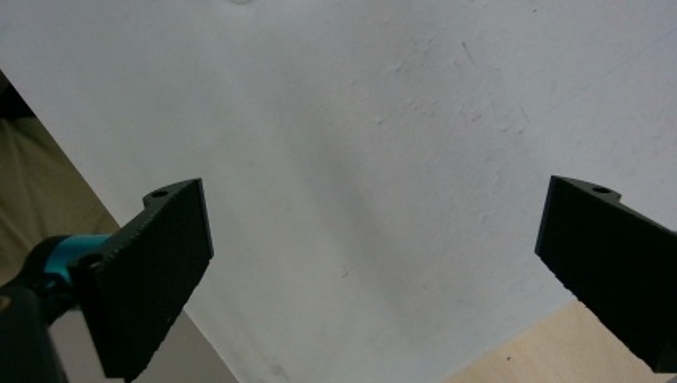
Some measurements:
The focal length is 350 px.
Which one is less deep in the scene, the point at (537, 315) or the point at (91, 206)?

the point at (537, 315)

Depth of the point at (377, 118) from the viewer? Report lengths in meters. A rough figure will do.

0.21 m

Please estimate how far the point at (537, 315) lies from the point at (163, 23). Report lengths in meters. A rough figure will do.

0.29 m

